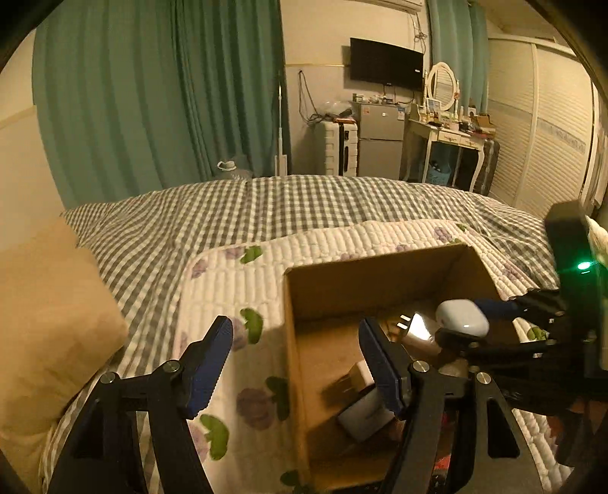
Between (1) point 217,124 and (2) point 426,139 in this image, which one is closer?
(2) point 426,139

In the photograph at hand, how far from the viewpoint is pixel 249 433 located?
185 mm

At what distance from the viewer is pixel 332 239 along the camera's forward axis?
377mm

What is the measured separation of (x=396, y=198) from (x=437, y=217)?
100 mm

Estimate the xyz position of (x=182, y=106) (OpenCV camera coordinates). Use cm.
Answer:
(-101.6, -139.5, 160.2)

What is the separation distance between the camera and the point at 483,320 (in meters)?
0.150

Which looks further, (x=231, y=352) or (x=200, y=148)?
(x=200, y=148)

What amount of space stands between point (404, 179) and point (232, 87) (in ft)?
6.232

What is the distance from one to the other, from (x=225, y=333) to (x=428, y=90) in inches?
99.45

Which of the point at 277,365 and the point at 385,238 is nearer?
the point at 277,365

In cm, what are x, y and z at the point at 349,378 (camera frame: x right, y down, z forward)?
(6.1, 13.3, 23.7)

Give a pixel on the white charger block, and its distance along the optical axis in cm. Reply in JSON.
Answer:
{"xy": [365, 414], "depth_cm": 18.1}

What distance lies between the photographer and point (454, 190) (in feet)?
1.731

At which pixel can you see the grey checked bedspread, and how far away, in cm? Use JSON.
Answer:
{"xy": [266, 205], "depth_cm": 46.2}

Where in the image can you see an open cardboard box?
(293, 304)

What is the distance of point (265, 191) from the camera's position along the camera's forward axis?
1.618 feet

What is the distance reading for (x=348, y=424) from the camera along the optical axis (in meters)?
0.178

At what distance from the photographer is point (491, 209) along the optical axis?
432 millimetres

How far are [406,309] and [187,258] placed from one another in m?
0.337

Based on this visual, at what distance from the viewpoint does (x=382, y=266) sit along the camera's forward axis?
225 mm

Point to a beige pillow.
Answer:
[46,323]
